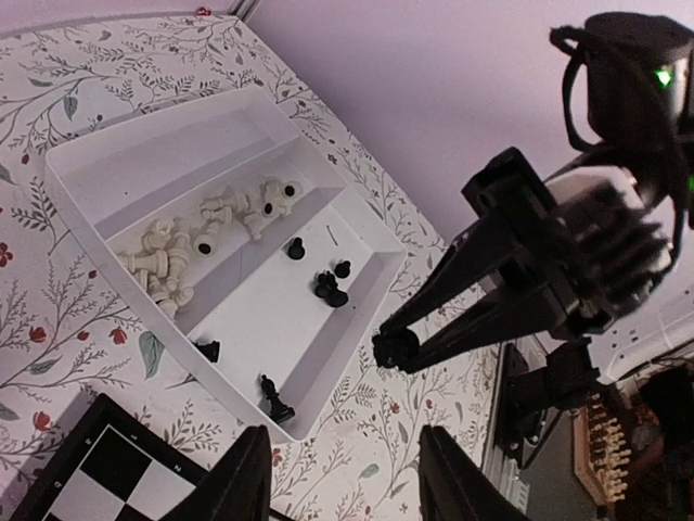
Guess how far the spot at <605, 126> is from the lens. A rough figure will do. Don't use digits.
Fifteen centimetres
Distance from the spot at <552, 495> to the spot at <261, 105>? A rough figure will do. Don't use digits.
Seventy-two centimetres
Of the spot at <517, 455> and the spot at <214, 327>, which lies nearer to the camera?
The spot at <214, 327>
